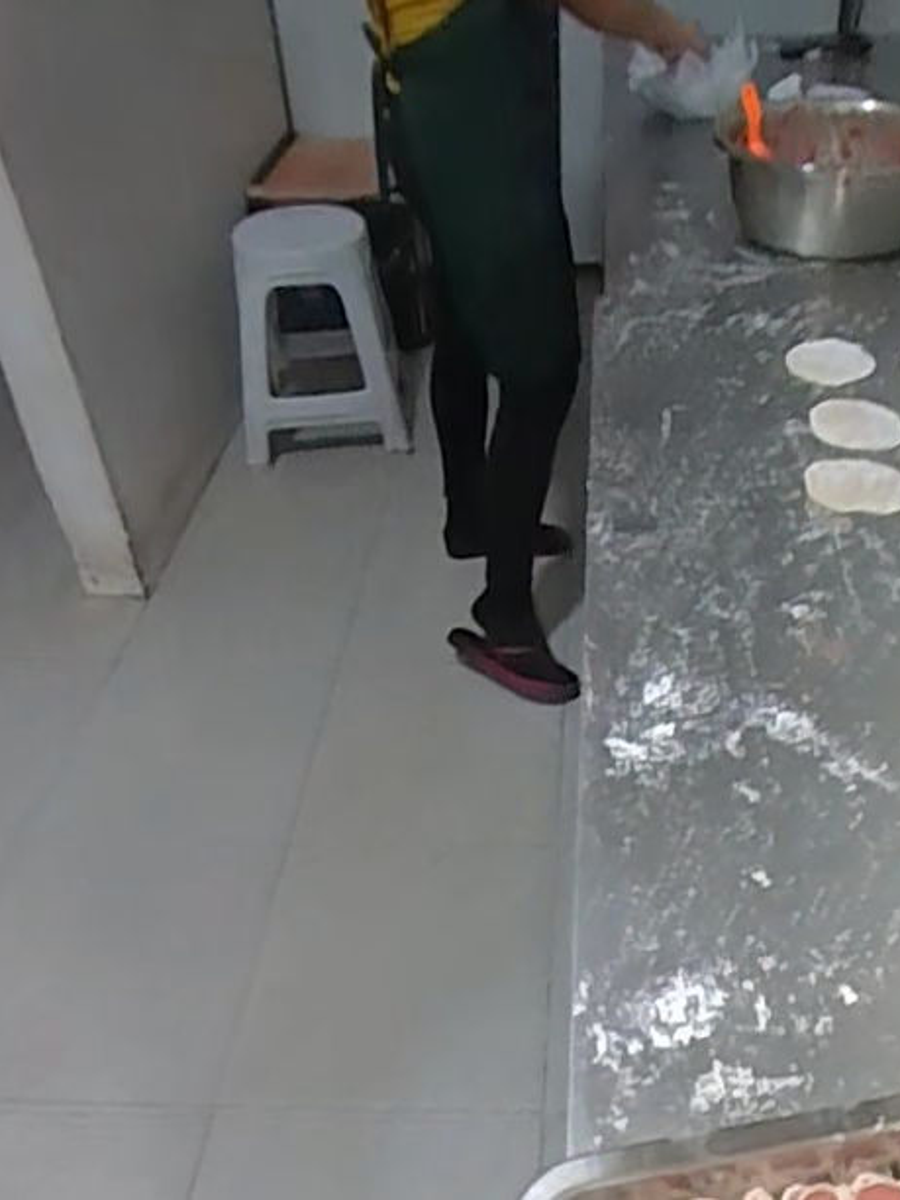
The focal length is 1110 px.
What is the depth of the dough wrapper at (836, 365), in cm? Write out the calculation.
Endpoints: (785, 362), (876, 362)
Physical size: about 8.6 cm
Apparent size = 876 - 785 = 91 px
Depth = focal length * physical size / apparent size = 1110 * 8.6 / 91 = 104.9 cm
